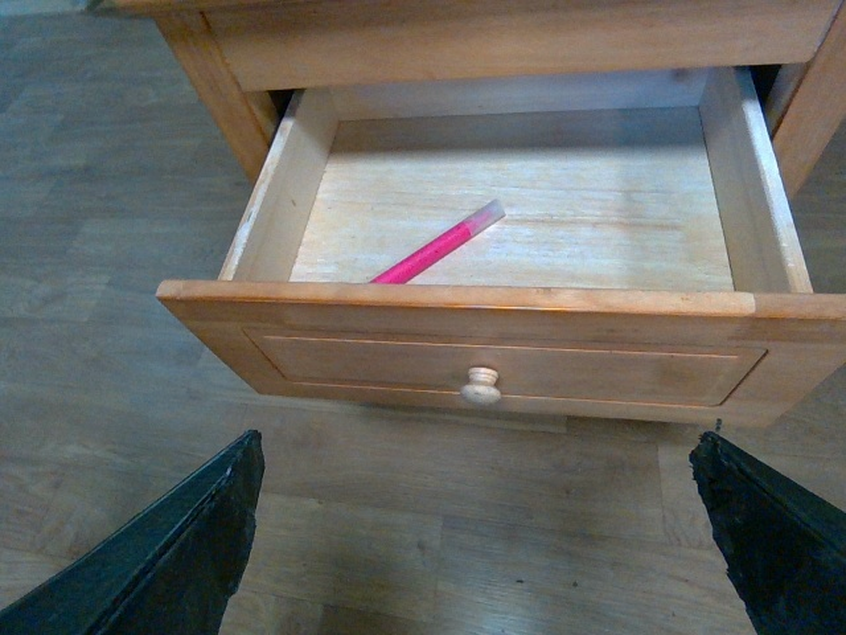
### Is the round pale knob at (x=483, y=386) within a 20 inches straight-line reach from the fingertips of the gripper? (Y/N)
Y.

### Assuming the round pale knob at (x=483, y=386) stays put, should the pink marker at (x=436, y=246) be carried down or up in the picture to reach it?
down

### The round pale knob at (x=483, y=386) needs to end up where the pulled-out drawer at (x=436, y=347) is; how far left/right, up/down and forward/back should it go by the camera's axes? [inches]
left: 1.1, then up: 0.9, then back: 0.2

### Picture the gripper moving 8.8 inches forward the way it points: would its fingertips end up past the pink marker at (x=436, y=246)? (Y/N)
N.

